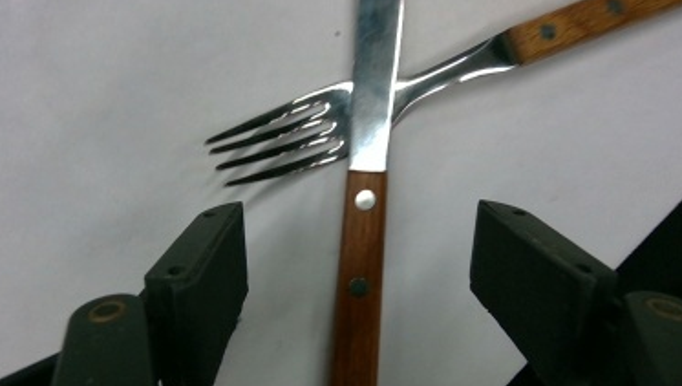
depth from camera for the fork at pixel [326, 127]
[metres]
Approximately 0.133 m.
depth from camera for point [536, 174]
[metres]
Approximately 0.143 m.
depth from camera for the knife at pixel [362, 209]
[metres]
Approximately 0.129 m.
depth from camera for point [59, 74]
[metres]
Approximately 0.123 m.
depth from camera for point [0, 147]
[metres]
Approximately 0.120 m.
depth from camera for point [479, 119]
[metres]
Approximately 0.141 m.
